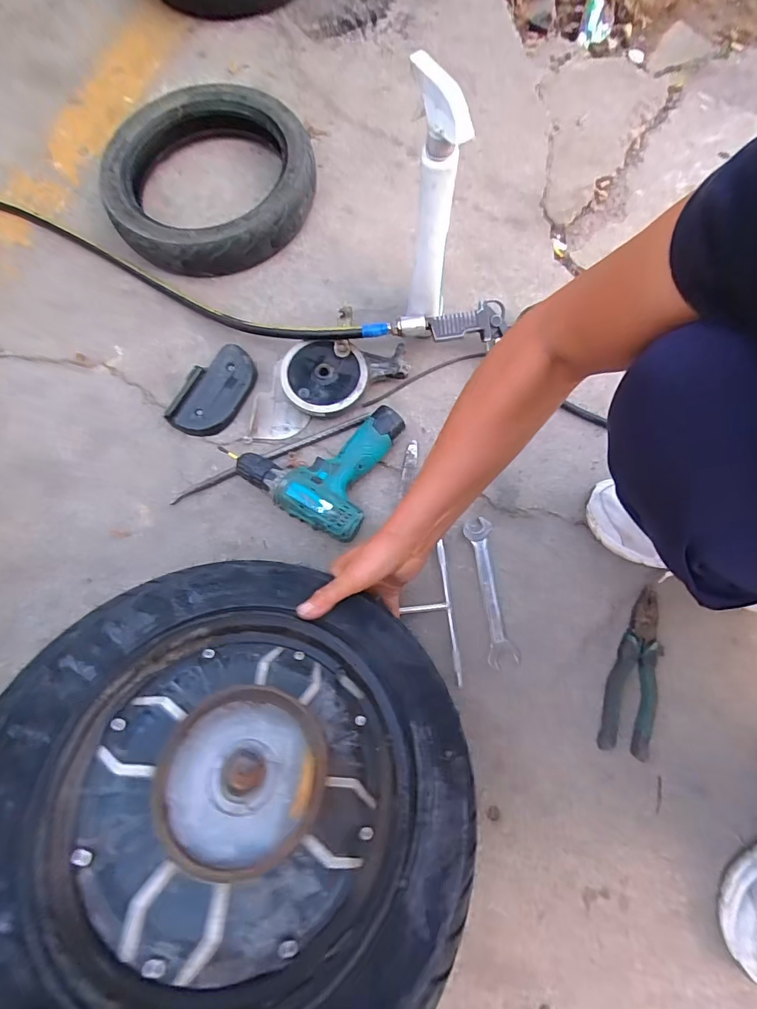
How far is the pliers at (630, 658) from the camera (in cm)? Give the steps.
Edge pixels: (654, 589), (630, 753)
Real size across the line of sight ~ 20.2 cm
Size in pixels = sqrt((654 - 630)**2 + (753 - 589)**2) = 166 px
Focal length ~ 430 px
Depth = focal length * real size / size in pixels = 430 * 20.2 / 166 = 52.3 cm
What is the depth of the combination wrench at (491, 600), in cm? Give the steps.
Edge pixels: (470, 519), (500, 668)
Real size across the line of sight ~ 19.7 cm
Size in pixels = sqrt((500 - 470)**2 + (668 - 519)**2) = 152 px
Depth = focal length * real size / size in pixels = 430 * 19.7 / 152 = 55.7 cm
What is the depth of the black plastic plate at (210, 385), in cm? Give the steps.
Edge pixels: (241, 347), (187, 434)
Real size across the line of sight ~ 15.2 cm
Size in pixels = sqrt((241 - 187)**2 + (434 - 347)**2) = 102 px
Depth = focal length * real size / size in pixels = 430 * 15.2 / 102 = 64.1 cm
